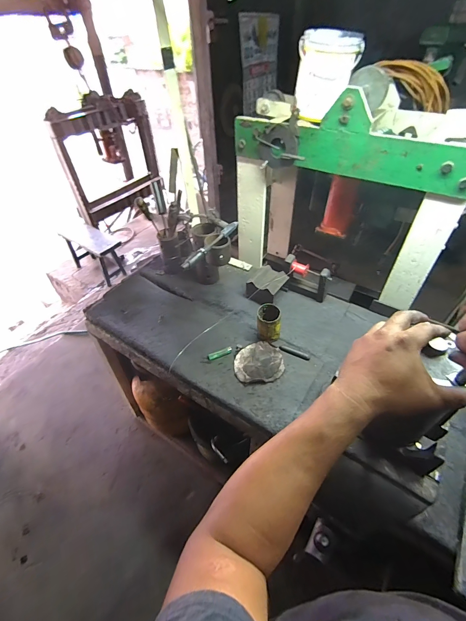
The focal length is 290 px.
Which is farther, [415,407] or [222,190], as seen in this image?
[222,190]

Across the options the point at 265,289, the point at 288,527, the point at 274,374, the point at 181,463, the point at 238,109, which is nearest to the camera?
the point at 288,527

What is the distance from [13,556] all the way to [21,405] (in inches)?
29.93

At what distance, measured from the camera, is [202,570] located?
11.19 inches

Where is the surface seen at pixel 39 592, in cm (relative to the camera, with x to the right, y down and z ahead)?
(-74.7, 108.9, 112.0)

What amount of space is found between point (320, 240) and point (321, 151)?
2.792 ft

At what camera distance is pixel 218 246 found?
39.61 inches

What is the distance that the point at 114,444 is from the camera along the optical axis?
1.521 m

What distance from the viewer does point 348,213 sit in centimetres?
120.9

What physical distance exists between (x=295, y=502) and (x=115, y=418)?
155.2 centimetres

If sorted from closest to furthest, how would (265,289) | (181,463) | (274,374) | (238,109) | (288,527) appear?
(288,527), (274,374), (265,289), (181,463), (238,109)

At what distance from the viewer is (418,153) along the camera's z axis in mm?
788

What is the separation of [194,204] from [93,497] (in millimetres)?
1367

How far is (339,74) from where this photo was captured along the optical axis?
87.7 centimetres

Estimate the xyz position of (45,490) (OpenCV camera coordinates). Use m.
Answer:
(-0.910, 0.875, 1.408)

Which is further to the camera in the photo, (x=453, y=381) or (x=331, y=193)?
(x=331, y=193)

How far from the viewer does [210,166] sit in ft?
7.949

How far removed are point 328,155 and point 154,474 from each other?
1558mm

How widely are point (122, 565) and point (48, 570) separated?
0.959ft

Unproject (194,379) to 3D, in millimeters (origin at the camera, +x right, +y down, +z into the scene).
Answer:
(-119, 211, 886)

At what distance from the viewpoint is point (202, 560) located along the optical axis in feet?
0.965

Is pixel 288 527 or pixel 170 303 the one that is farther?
pixel 170 303

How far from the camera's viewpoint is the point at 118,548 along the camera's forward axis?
1193 millimetres
